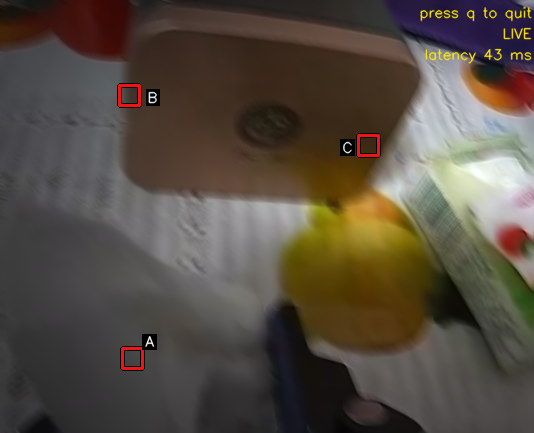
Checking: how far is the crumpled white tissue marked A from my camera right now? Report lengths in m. 0.079
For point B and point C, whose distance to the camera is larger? point C
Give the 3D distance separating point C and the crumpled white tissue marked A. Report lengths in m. 0.099
